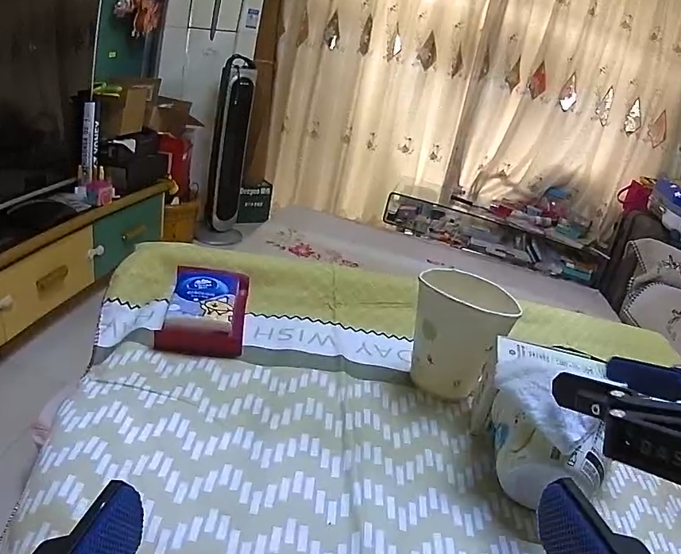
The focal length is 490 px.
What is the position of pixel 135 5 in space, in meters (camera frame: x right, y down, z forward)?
(-0.939, -1.324, 1.908)

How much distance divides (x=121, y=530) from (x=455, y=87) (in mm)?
2931

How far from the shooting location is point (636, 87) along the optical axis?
2.32 meters

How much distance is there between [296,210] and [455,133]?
41.57 inches

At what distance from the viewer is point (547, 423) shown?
0.24m

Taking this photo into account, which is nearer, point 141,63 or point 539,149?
point 141,63

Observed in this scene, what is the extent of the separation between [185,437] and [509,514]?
204mm

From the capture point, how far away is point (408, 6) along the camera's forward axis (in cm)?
249.8

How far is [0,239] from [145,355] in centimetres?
128.9

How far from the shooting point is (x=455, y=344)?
0.34 meters

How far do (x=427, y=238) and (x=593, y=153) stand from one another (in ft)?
3.81

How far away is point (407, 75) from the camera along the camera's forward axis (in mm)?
2676

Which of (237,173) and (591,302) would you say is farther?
(237,173)

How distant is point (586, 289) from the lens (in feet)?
7.75

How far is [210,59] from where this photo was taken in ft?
7.53

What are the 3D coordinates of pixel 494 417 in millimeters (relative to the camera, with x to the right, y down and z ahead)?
(99, 87, 292)

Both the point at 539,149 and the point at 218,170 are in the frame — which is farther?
the point at 539,149

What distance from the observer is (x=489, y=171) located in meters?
2.82

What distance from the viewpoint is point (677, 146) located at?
2.36 meters

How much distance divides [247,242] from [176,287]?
1.68 m

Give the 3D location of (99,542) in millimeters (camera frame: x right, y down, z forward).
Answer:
(-49, 52, 79)
